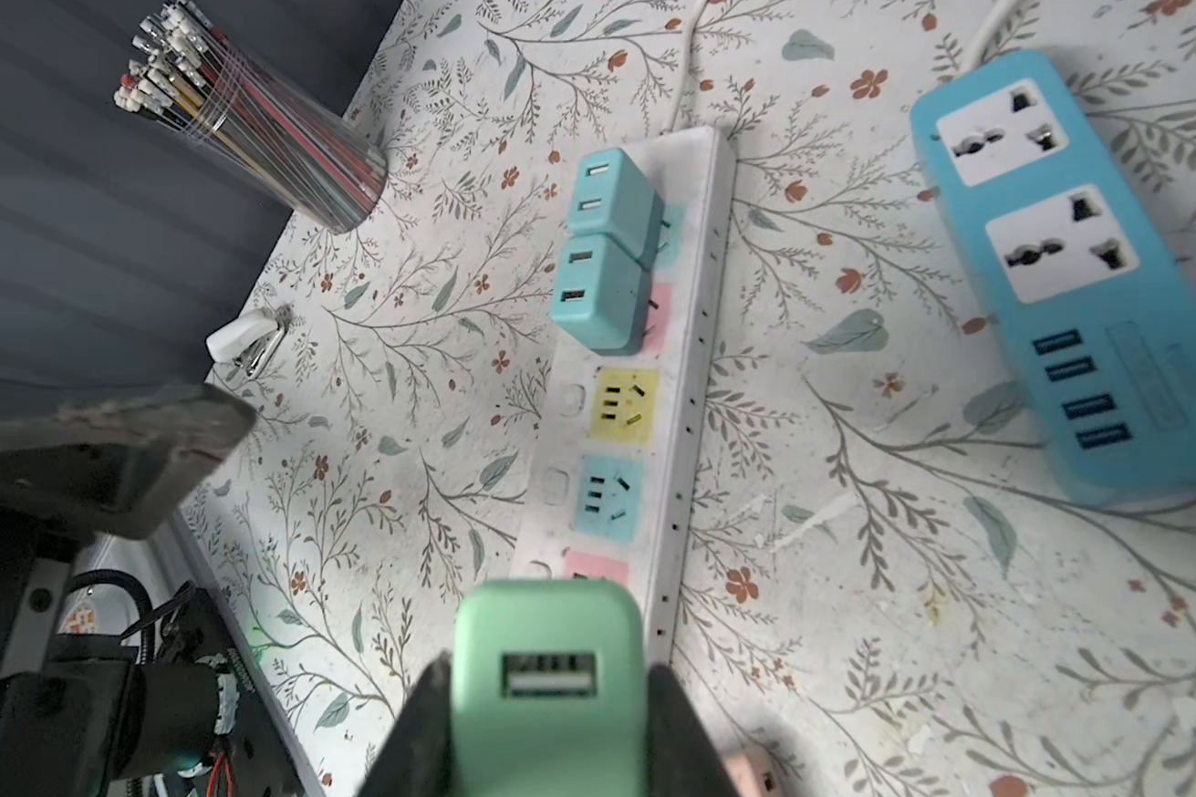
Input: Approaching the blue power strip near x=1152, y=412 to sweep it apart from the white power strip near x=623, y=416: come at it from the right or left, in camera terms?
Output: left
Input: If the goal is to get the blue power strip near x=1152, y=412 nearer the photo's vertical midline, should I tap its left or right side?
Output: right
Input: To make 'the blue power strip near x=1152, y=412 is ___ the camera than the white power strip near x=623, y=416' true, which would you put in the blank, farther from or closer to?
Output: closer to
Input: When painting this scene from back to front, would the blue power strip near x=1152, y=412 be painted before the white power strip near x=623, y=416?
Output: no
